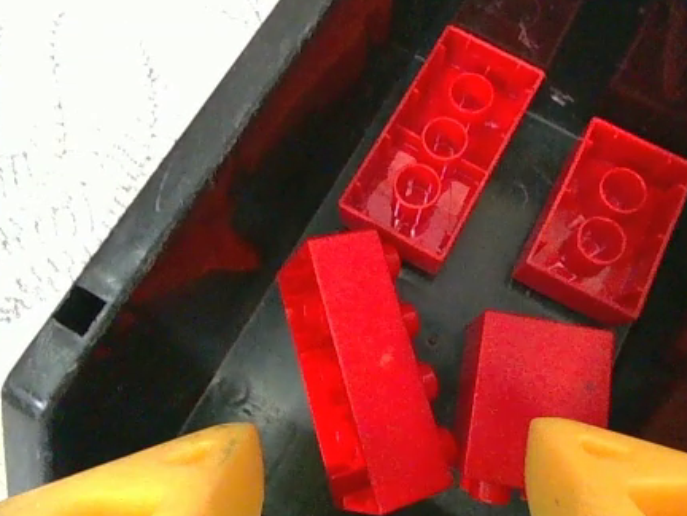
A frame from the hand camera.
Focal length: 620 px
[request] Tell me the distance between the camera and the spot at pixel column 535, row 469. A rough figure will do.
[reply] Roughly 91 millimetres
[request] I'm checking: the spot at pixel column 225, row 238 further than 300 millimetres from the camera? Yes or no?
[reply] No
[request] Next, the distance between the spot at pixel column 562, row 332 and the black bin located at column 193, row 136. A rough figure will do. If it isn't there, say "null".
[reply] Roughly 93 millimetres
